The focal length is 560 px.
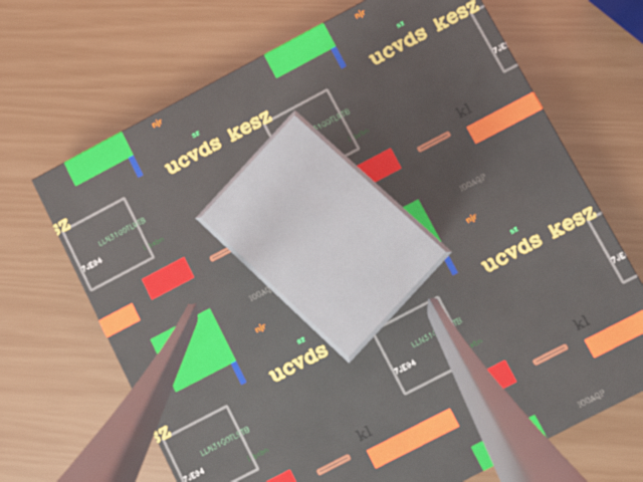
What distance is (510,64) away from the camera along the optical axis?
0.212 metres

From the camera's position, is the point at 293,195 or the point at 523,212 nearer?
the point at 293,195

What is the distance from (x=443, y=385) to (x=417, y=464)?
3.1 centimetres

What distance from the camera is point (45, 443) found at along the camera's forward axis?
0.777 feet

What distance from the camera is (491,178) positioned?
0.210 metres

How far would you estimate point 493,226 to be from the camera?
0.687 feet

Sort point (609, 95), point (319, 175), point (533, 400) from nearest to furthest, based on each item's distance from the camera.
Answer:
point (319, 175), point (533, 400), point (609, 95)

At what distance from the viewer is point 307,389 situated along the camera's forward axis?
0.691ft

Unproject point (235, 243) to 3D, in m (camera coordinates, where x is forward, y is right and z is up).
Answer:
(0.166, -0.026, -0.001)

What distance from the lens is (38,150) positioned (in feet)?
0.800

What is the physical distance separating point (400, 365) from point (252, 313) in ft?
0.194

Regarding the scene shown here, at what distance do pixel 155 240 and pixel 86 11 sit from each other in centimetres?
11.1

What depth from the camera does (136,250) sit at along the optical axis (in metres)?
0.218

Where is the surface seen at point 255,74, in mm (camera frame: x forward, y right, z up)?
(218, -26, 65)

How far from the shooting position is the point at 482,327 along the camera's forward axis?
0.208 meters

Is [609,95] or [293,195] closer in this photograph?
[293,195]

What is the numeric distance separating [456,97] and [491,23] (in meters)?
0.032
